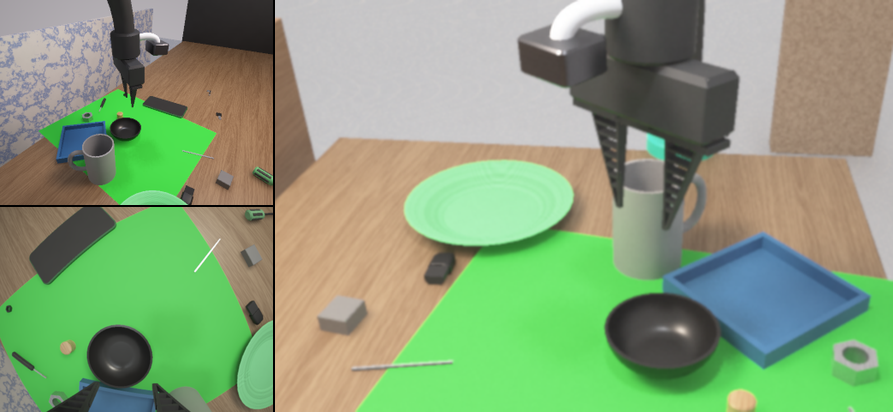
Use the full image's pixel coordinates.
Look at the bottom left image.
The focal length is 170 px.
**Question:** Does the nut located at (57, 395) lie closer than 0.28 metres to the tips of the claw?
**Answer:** Yes.

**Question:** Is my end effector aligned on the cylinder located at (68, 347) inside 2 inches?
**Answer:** No.

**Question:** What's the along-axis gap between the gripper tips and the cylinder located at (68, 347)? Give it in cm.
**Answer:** ~11.1 centimetres.

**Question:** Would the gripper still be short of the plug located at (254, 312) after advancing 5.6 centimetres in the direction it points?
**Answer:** Yes.

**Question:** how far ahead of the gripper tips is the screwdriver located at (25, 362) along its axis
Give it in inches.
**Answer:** ~4.8 inches.

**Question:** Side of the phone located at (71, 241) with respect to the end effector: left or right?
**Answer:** Left.

